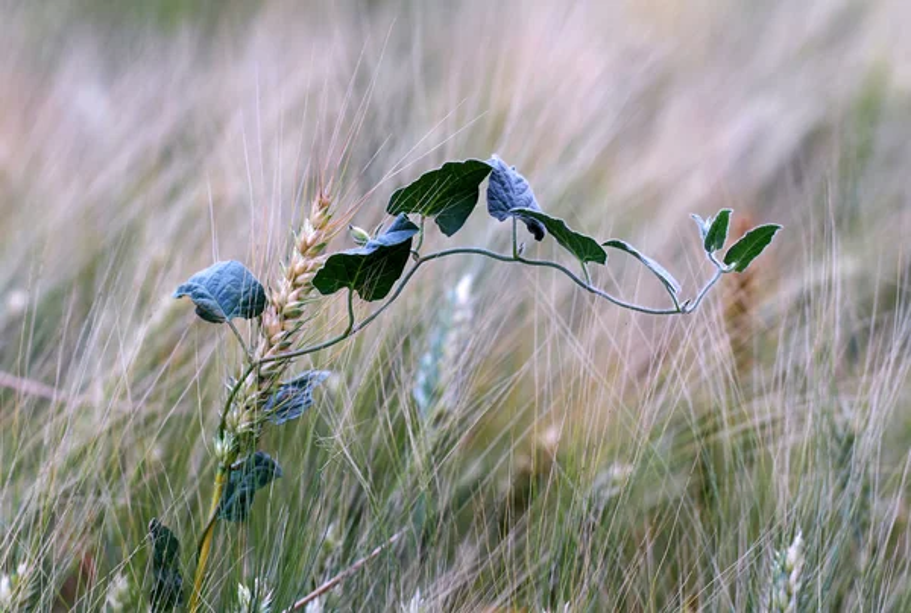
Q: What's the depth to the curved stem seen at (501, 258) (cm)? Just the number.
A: 46.9
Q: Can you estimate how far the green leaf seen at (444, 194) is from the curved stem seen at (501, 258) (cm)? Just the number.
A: 3.0
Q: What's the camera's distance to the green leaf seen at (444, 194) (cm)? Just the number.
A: 47.8
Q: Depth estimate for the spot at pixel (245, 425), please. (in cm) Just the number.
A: 48.8
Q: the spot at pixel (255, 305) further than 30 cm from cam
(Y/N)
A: Y.
